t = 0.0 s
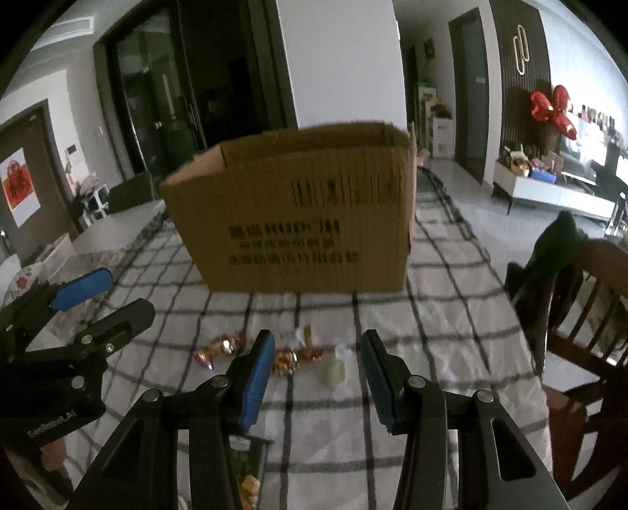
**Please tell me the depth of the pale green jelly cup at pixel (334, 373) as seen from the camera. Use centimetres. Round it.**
about 18cm

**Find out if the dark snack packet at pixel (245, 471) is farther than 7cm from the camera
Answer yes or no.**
yes

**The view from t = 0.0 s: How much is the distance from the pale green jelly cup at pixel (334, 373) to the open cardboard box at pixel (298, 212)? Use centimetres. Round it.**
about 13cm

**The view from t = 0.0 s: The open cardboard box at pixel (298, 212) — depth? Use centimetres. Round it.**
about 19cm

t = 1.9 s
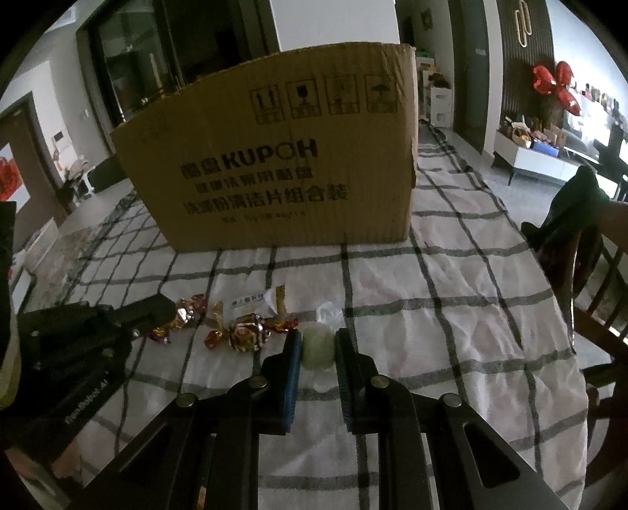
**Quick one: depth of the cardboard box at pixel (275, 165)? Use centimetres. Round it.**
about 15cm

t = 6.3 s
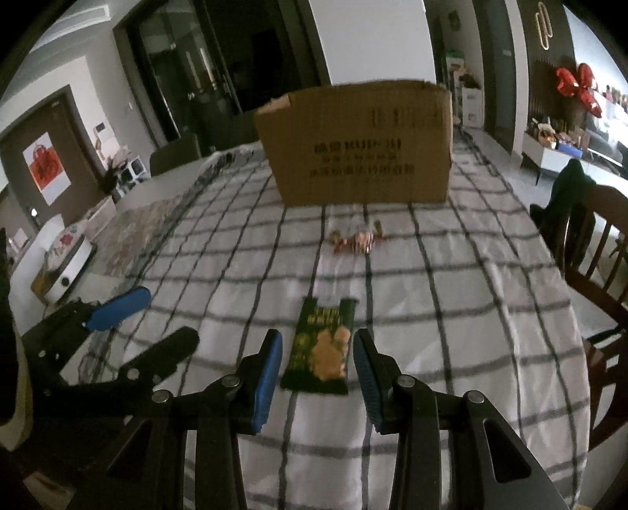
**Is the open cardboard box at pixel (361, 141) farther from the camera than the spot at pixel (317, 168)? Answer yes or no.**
no

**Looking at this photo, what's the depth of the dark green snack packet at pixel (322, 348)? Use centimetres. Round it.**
about 18cm

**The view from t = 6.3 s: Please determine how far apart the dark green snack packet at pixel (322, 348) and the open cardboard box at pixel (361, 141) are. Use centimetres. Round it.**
about 22cm

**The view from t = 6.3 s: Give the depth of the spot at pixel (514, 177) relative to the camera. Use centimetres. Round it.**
about 150cm

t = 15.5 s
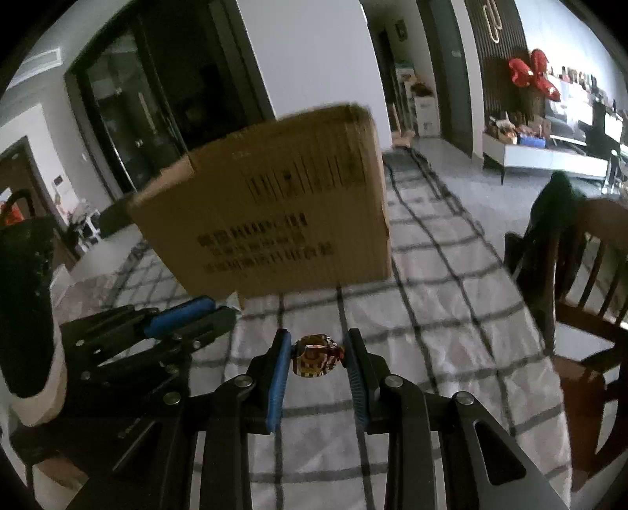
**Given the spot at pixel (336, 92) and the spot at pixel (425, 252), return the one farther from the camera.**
the spot at pixel (336, 92)

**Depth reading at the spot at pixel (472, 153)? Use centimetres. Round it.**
about 202cm

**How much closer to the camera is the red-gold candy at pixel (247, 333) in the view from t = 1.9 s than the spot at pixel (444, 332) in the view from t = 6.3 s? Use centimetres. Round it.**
4cm

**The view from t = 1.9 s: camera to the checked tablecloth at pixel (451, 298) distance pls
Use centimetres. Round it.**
about 15cm

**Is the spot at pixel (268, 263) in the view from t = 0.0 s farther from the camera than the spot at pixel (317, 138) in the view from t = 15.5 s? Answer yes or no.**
yes

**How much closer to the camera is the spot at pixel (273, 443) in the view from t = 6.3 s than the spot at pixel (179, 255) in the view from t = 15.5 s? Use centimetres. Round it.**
7cm

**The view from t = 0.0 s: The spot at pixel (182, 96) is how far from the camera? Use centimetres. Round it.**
about 114cm

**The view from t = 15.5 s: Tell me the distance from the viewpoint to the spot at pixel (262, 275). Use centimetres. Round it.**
about 23cm

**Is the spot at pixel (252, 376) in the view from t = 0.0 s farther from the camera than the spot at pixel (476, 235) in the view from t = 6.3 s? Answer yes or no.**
no

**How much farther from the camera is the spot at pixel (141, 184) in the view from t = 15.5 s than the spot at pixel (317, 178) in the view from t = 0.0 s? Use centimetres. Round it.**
135cm

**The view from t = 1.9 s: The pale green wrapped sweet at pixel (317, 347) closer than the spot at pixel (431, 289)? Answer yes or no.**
yes

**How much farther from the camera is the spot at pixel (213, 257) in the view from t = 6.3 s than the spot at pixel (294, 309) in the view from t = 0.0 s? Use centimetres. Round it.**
6cm

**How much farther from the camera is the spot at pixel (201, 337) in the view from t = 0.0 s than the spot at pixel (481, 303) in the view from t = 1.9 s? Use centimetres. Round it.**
10cm

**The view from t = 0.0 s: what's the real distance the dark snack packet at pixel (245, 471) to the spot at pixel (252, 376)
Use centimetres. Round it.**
about 12cm

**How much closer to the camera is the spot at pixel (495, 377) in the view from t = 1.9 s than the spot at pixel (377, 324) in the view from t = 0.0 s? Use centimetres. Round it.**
12cm

